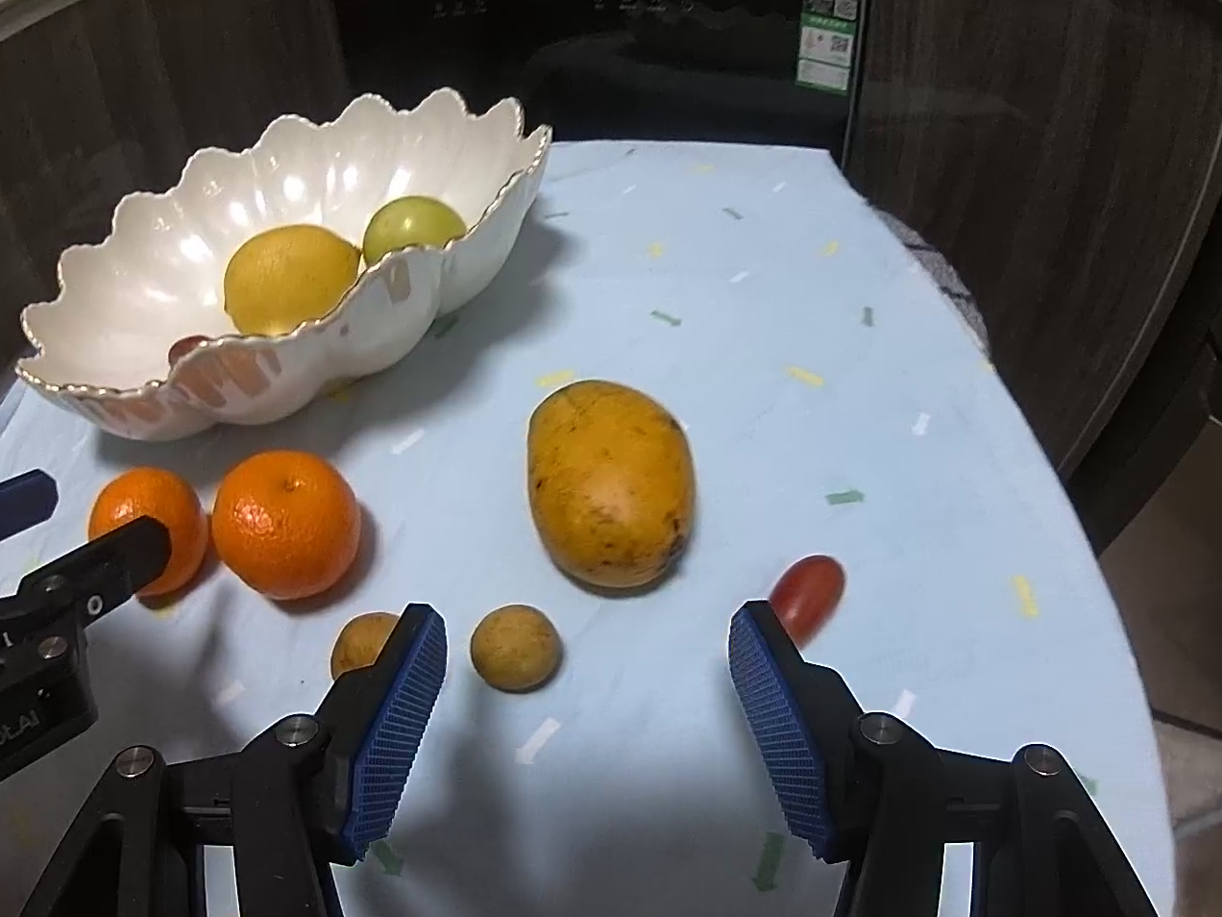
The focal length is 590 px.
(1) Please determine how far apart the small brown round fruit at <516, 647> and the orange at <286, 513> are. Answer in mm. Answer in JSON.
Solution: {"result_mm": 73}
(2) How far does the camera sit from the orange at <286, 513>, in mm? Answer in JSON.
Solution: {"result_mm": 149}
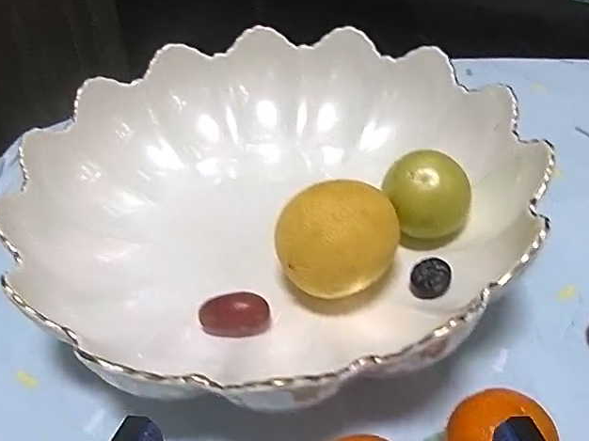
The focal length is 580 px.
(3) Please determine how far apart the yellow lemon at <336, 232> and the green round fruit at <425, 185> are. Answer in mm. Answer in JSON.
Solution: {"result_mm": 61}
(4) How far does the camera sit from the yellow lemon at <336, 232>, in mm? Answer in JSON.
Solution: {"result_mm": 252}
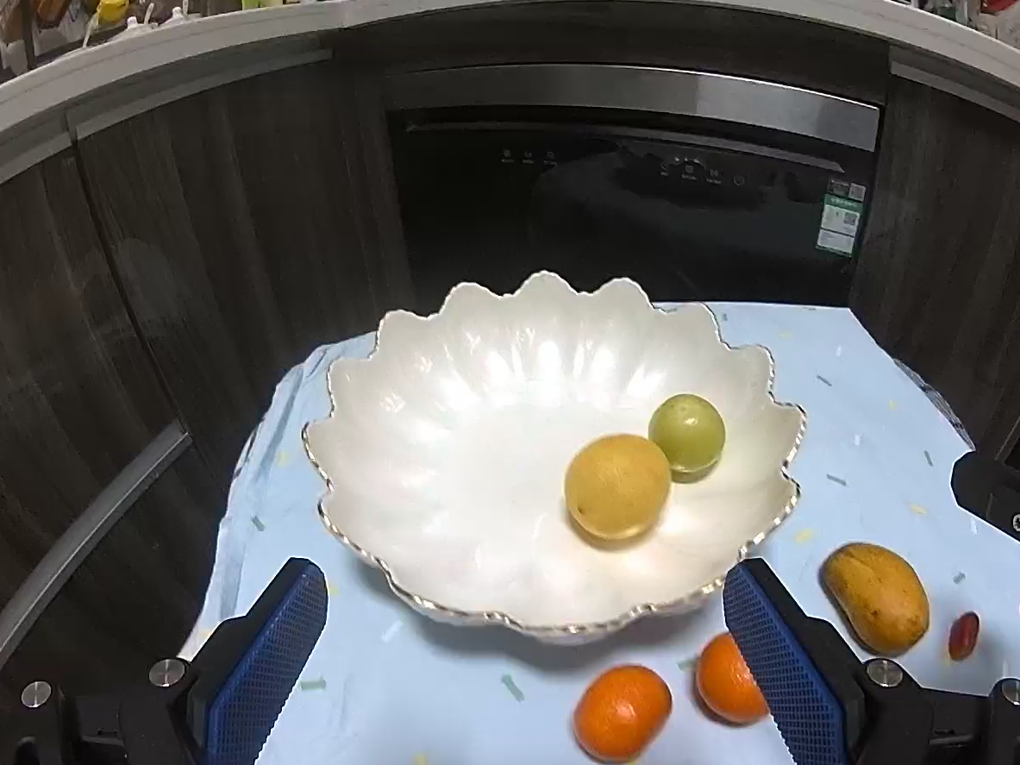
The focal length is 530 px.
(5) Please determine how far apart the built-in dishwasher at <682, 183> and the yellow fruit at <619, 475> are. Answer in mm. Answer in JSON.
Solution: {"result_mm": 402}
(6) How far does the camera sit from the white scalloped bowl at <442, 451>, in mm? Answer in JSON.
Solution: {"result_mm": 346}
